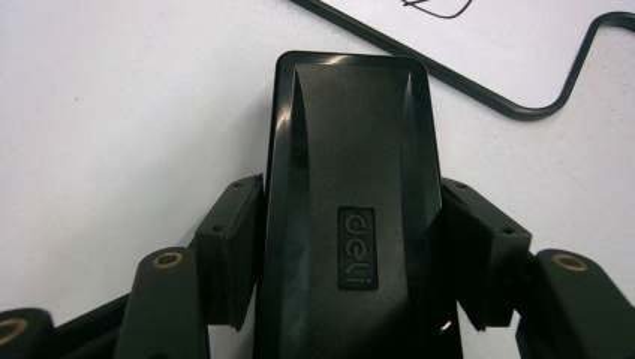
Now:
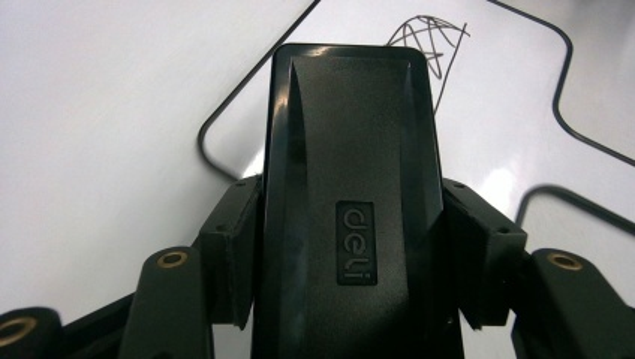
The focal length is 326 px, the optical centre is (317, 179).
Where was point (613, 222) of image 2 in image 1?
out of view
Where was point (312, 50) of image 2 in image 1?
moved
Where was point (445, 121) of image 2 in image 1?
out of view
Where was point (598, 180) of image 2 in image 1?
out of view
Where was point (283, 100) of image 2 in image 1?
moved
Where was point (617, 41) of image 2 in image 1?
out of view
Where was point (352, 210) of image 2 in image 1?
moved
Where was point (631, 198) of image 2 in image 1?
out of view
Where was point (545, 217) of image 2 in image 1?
[615, 45]
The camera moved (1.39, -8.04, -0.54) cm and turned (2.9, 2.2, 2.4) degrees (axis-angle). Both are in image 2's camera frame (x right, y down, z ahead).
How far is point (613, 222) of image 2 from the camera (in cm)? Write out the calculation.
In image 1: out of view, so can't triangulate
Depth ≈ 16.6 cm
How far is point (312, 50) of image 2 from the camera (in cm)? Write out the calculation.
In image 1: it moved, so can't triangulate
Depth ≈ 9.5 cm
